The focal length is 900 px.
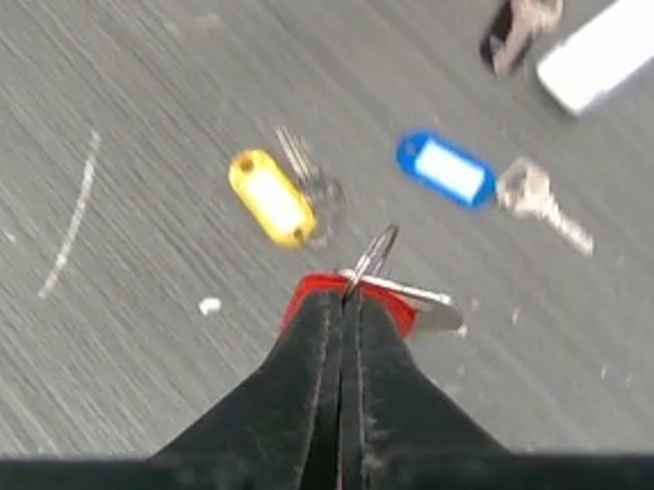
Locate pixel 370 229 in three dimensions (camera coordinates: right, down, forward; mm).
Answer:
(20, -7, 399)

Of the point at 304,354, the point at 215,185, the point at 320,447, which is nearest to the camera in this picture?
the point at 320,447

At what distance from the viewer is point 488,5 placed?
0.432m

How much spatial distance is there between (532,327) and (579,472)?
0.365 meters

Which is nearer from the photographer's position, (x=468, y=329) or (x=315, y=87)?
(x=468, y=329)

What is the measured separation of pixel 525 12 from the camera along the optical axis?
426mm

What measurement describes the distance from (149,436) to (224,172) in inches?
4.67

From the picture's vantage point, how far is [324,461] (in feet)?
0.279

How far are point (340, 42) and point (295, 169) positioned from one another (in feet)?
0.225

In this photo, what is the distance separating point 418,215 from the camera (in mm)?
402

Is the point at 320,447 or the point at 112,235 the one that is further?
the point at 112,235

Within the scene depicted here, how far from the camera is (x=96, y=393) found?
1.233ft

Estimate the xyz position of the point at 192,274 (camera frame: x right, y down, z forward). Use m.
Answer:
(-0.058, 0.012, 0.391)

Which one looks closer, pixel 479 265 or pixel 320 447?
pixel 320 447

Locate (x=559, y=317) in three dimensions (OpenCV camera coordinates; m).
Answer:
(0.102, 0.032, 0.392)

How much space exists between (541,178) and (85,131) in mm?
209

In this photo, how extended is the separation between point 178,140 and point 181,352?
0.316ft

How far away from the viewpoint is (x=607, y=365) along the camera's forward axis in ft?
1.270

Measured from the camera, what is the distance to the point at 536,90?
0.421 meters

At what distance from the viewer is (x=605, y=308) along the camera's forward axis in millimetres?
394

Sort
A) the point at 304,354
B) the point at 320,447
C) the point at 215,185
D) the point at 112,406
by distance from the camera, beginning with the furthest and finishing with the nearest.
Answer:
the point at 215,185 > the point at 112,406 > the point at 304,354 > the point at 320,447

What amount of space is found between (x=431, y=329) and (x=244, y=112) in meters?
0.130

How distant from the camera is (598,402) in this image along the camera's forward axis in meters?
0.383
